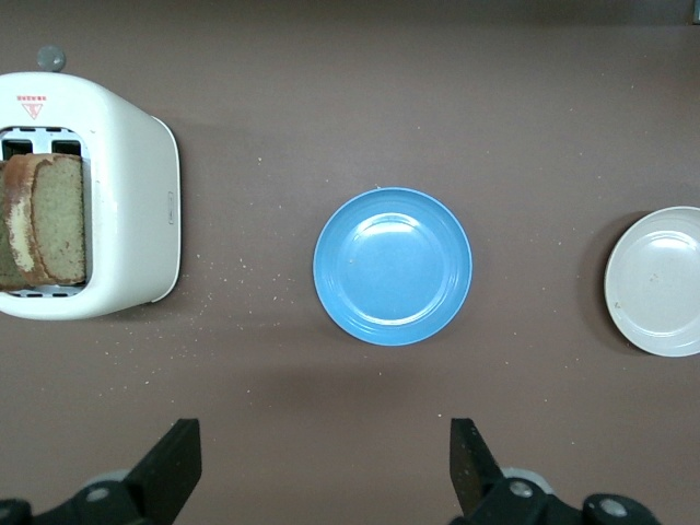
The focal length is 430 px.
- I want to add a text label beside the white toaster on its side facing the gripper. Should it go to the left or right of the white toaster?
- Right
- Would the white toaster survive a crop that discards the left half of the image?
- No
